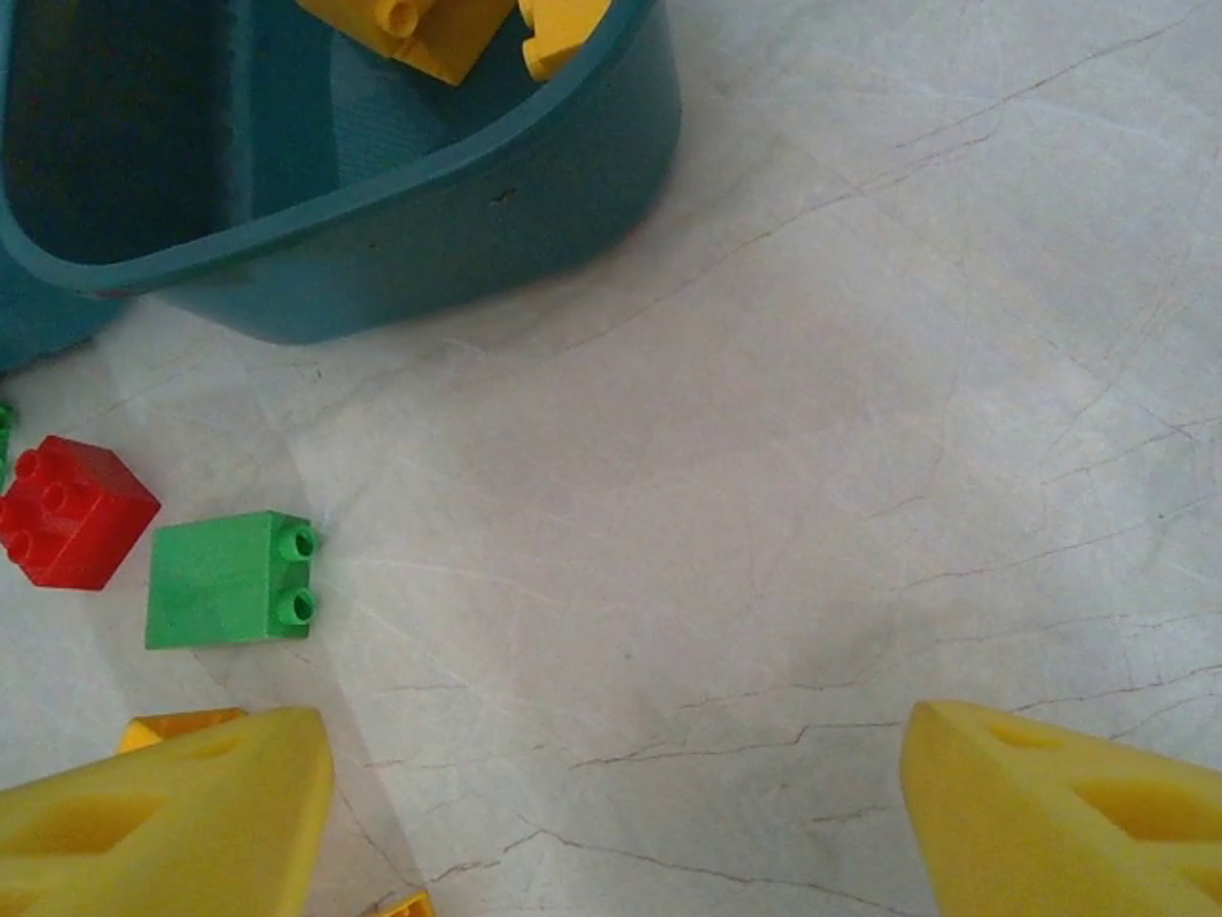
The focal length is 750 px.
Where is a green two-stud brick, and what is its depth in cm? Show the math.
Pixel: (230, 579)
Edges: (150, 583), (310, 574)
Size in the image = √((310 − 150)² + (583 − 574)²) = 160 px
Real size ≈ 4.1 cm
Distance = focal length × real size / size in the image = 750 × 4.1 / 160 = 19.2 cm
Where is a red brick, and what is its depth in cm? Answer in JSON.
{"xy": [73, 507], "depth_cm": 19.9}
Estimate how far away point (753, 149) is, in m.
0.186
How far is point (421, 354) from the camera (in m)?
0.202
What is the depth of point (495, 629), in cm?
17.8
